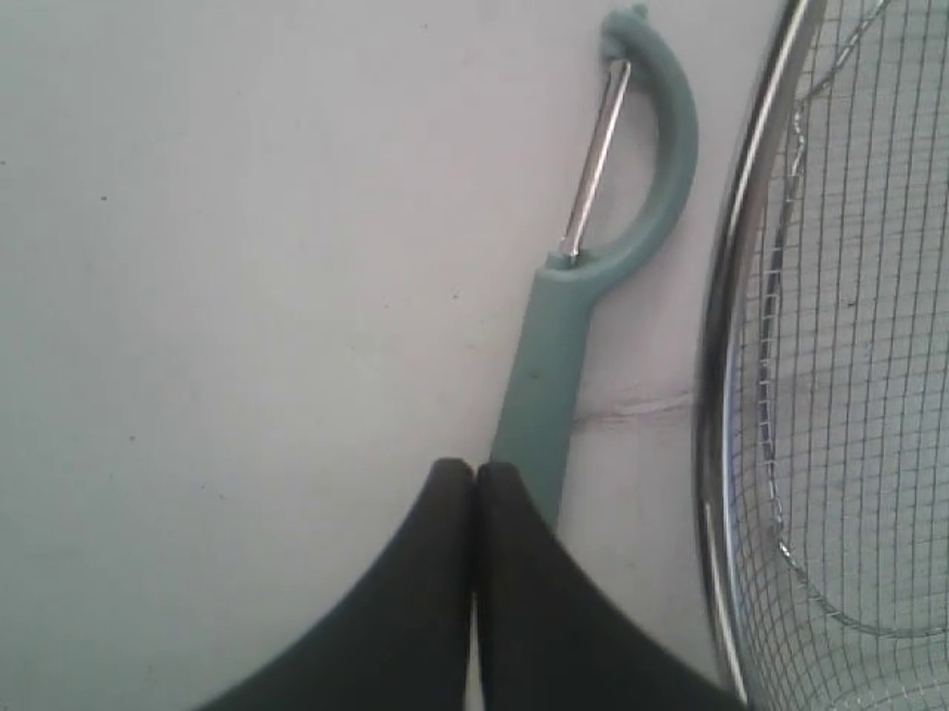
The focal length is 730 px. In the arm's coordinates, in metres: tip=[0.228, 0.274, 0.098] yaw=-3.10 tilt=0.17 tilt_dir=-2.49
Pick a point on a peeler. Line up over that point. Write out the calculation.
Peeler: at (547, 372)
Going straight down, the gripper lands at: (429, 361)
Error right in the image ≈ 0.029 m
Error up in the image ≈ 0.003 m
Image right, in the arm's axes = (cos(yaw), sin(yaw)) = (cos(-3.10), sin(-3.10)) = (-0.999, -0.042)
Image up, in the arm's axes = (-sin(yaw), cos(yaw)) = (0.042, -0.999)
Move = error right * image right + error up * image up = 0.029 * (-0.999, -0.042) + 0.003 * (0.042, -0.999) = (-0.029, -0.004) m
Goal = tip + move = (0.228, 0.274) + (-0.029, -0.004) = (0.199, 0.270) m
Length of the move = sqrt((-0.029)^2 + (-0.004)^2) = 0.029 m
Lined up already (within 0.02 m)? 0.029 >= 0.02, so no
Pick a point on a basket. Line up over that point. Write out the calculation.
Basket: at (711, 446)
Going straight down, the gripper lands at: (429, 361)
Error right in the image ≈ 0.053 m
Error up in the image ≈ 0.000 m
Image right, in the arm's axes = (cos(yaw), sin(yaw)) = (cos(-3.10), sin(-3.10)) = (-0.999, -0.042)
Image up, in the arm's axes = (-sin(yaw), cos(yaw)) = (0.042, -0.999)
Move = error right * image right + error up * image up = 0.053 * (-0.999, -0.042) + 0.000 * (0.042, -0.999) = (-0.053, -0.002) m
Goal = tip + move = (0.228, 0.274) + (-0.053, -0.002) = (0.175, 0.272) m
Length of the move = sqrt((-0.053)^2 + (-0.002)^2) = 0.053 m
Lined up already (within 0.02 m)? 0.053 >= 0.02, so no
